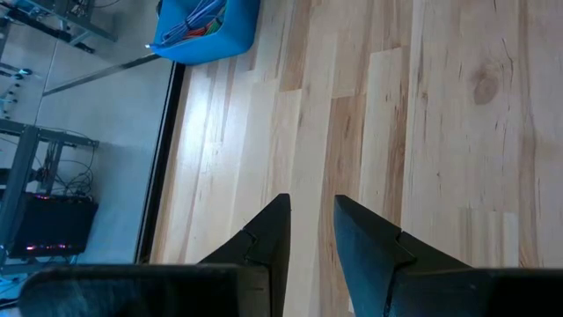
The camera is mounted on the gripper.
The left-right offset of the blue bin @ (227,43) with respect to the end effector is 10 cm left.
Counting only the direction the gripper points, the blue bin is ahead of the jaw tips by 37 cm.
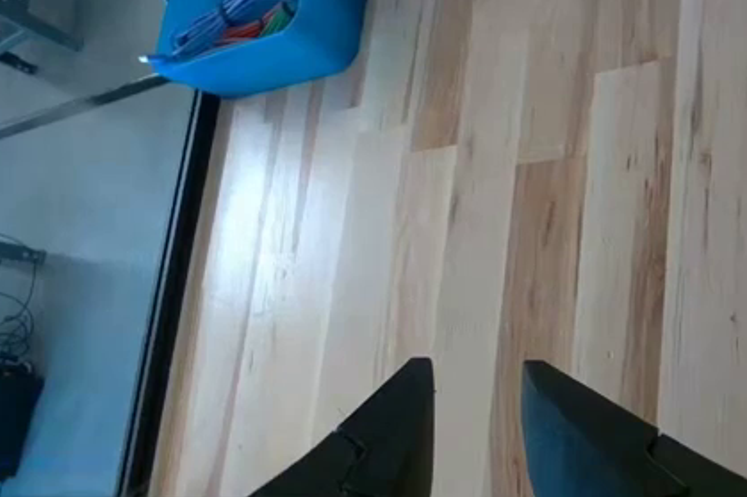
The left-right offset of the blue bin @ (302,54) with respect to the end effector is 10 cm left.
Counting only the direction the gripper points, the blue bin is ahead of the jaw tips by 37 cm.
